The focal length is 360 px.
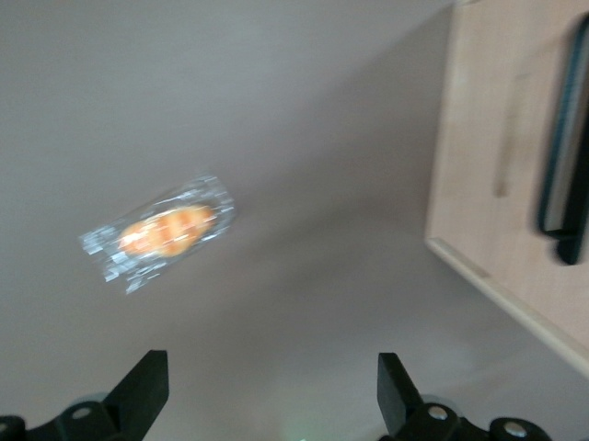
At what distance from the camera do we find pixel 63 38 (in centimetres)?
43.0

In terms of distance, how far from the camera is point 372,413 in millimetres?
647

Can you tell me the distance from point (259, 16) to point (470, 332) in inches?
22.89

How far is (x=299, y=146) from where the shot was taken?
49.1 cm

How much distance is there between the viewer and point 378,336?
0.593 m

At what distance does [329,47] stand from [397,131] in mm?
144

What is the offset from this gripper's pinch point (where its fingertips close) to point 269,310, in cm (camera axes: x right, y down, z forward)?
(-3.2, 8.1, 39.9)

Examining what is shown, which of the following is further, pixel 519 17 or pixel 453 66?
pixel 453 66

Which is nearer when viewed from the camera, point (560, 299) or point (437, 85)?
point (560, 299)

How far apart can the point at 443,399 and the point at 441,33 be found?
1.962ft

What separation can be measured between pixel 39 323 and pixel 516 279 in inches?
25.55

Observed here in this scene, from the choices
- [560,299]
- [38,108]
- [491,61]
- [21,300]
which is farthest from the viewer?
[21,300]

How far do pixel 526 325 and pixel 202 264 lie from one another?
1.344 ft

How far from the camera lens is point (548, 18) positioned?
1.023ft

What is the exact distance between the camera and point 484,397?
2.123ft

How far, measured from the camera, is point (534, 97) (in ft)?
1.078

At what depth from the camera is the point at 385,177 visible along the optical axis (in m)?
0.514

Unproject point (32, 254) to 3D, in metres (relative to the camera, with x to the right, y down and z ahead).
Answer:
(-0.378, 0.041, 0.507)

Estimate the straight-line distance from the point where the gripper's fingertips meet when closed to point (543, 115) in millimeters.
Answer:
319

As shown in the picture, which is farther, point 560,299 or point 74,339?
point 74,339

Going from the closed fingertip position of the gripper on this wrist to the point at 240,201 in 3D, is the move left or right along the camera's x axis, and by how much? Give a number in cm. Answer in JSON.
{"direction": "left", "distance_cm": 6.8}

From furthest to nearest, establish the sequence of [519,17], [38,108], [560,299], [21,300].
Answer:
[21,300], [38,108], [519,17], [560,299]

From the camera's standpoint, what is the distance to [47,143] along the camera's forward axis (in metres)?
0.464

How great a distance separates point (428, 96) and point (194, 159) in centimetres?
32.9

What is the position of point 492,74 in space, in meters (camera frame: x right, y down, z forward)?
(0.214, -0.165, 0.388)

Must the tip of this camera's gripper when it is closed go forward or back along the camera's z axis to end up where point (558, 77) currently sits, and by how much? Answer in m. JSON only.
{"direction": "forward", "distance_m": 0.139}

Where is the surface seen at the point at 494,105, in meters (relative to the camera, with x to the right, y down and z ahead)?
(0.215, -0.131, 0.387)
